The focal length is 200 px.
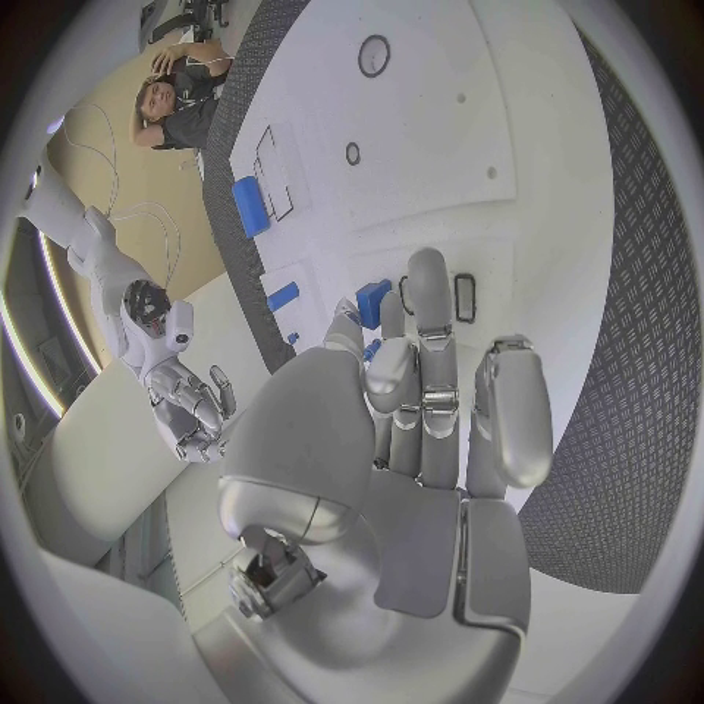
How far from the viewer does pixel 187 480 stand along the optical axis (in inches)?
38.37

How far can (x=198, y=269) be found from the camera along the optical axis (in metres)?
1.091

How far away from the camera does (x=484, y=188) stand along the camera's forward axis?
0.066 meters

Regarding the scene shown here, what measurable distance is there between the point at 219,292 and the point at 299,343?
4.499 ft

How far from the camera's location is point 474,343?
0.109 metres

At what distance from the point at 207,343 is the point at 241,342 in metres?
0.276

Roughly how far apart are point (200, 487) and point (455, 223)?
1.532m

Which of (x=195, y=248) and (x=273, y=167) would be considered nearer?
(x=273, y=167)

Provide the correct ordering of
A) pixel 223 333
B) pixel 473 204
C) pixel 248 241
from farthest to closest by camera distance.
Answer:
pixel 223 333
pixel 248 241
pixel 473 204

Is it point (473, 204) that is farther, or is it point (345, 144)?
point (345, 144)

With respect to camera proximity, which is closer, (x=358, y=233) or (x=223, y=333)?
(x=358, y=233)

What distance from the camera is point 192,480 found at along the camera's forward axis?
97.7 cm

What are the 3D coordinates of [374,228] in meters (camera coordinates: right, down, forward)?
(0.013, -0.068, 0.124)

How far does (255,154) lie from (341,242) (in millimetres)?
151

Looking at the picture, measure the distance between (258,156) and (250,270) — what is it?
24.4cm

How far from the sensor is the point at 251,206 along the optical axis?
18.8cm

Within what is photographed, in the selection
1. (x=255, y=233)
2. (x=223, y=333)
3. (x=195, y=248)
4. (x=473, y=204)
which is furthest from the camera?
(x=223, y=333)

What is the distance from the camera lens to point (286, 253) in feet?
0.724

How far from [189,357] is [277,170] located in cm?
153.3

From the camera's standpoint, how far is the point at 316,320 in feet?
0.752

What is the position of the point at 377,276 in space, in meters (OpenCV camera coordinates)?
(0.016, -0.045, 0.140)

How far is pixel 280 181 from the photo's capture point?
0.141 m

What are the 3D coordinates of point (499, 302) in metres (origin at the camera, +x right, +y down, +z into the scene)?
(0.076, -0.021, 0.087)
